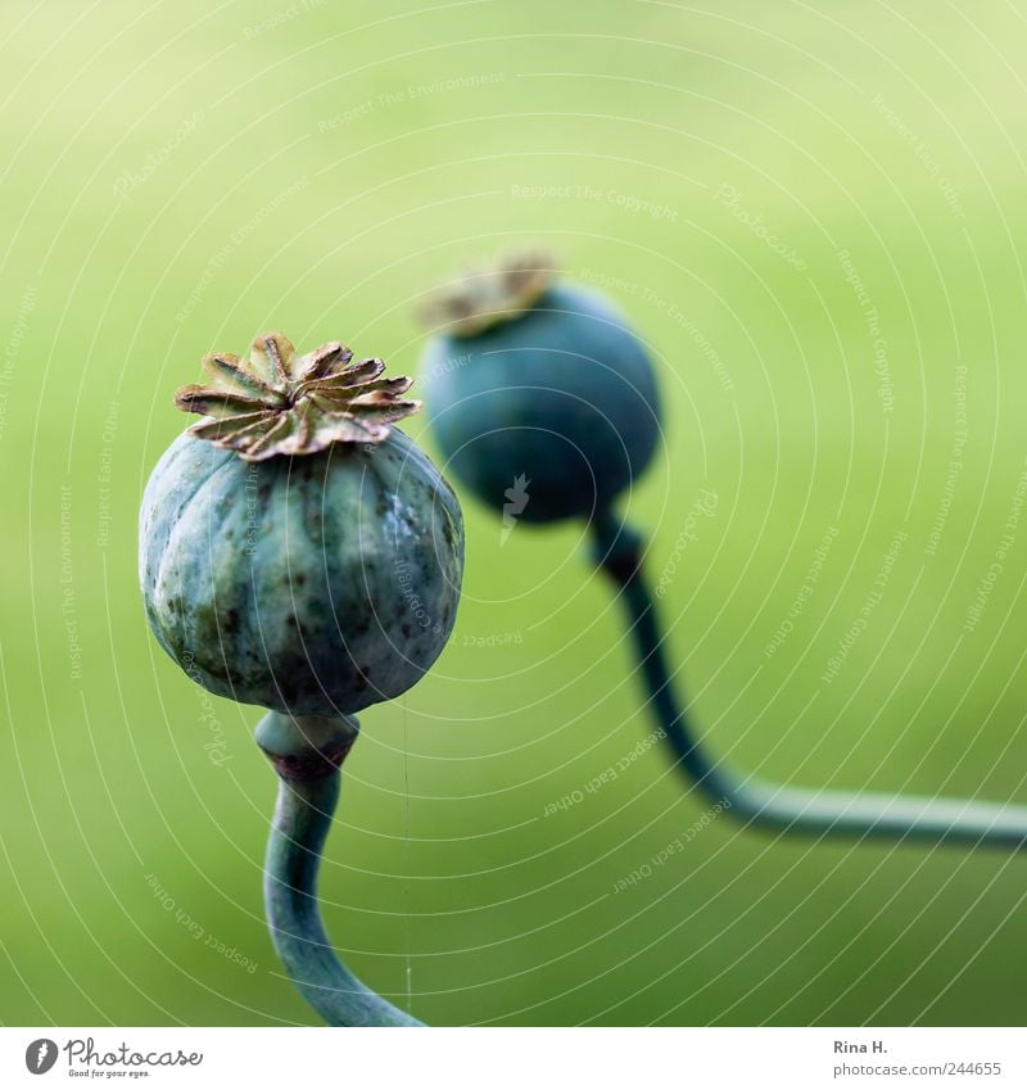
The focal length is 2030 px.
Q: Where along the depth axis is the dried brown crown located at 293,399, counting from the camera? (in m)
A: It's roughly 0.251 metres from the lens.
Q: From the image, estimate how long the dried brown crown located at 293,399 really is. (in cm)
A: Probably 3.0 centimetres.
